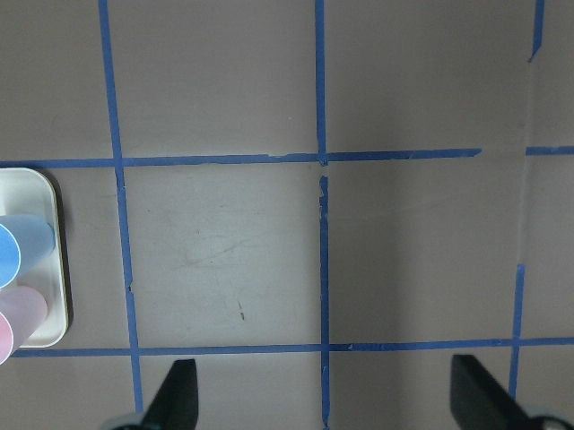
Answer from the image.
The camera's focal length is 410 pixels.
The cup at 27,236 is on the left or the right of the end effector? left
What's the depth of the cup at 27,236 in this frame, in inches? 18.1
